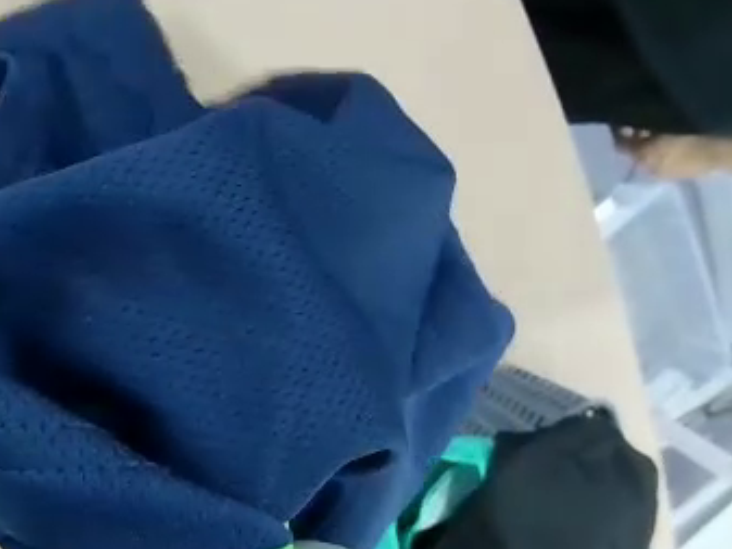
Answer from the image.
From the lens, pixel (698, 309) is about 181.2 centimeters away.
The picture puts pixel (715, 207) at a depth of 184.8 centimeters.
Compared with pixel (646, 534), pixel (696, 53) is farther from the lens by 11.7 centimeters.
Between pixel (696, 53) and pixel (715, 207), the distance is 134.5 centimeters.
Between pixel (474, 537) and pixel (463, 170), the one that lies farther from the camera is pixel (463, 170).
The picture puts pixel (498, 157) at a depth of 63.6 centimeters.
